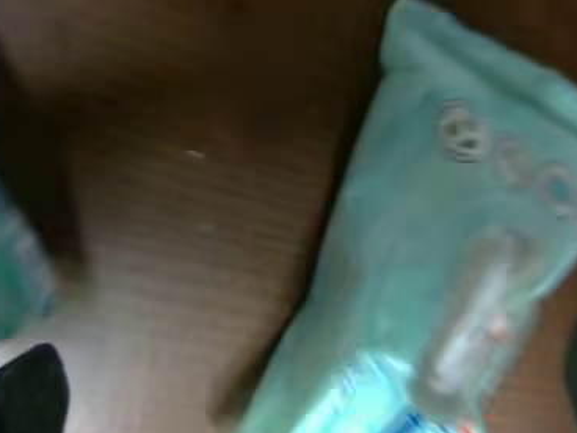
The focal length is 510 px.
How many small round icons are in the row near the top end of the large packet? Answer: There are three small round icons.
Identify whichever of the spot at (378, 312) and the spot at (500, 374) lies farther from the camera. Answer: the spot at (500, 374)
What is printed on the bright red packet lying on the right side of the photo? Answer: The packet is pale green, not red.
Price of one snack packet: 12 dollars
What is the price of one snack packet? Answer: One snack packet costs 12 dollars.
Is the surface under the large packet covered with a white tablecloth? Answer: No, the surface is bare and brown, like wood.
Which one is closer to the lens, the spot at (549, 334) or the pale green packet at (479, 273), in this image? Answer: the pale green packet at (479, 273)
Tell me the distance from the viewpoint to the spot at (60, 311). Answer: 4.9 inches
